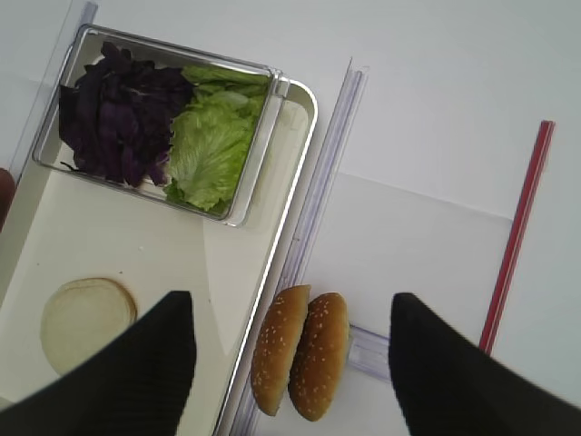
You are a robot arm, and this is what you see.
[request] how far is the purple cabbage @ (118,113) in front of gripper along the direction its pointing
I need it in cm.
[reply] 29.3
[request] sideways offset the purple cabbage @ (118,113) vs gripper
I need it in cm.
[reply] 15.0 left
